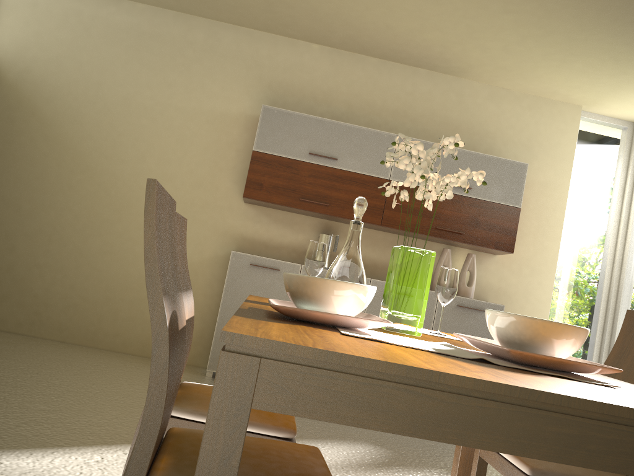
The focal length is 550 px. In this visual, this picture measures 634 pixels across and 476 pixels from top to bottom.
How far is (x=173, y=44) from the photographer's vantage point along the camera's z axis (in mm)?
4823

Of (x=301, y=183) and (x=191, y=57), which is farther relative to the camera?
(x=191, y=57)

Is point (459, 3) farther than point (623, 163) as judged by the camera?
No

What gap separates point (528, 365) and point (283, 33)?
4.26 meters

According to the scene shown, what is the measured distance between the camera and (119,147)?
15.5 ft

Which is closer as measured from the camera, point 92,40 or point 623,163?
point 92,40

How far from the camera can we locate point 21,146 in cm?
465

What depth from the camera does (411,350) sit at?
108 cm

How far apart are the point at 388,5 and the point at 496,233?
2.02 meters

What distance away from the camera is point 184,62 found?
15.8 ft

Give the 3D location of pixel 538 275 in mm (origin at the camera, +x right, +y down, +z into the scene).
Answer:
(2013, 341, 4994)

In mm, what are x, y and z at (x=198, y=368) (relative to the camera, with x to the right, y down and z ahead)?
(-998, 1097, 4620)

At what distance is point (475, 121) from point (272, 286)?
240cm

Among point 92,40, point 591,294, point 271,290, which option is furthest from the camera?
point 591,294

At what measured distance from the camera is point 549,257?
502 centimetres

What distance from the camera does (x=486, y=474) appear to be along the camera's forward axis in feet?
10.4

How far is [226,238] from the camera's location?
475 centimetres

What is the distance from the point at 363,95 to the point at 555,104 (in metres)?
1.82

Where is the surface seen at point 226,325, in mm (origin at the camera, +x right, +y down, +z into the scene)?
(-143, 138, 874)

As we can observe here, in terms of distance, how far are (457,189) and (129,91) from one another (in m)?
2.94

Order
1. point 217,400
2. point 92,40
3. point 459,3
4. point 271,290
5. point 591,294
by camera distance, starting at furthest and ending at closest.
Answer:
point 591,294 → point 92,40 → point 271,290 → point 459,3 → point 217,400

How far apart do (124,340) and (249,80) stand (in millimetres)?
2486

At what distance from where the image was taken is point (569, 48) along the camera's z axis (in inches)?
163
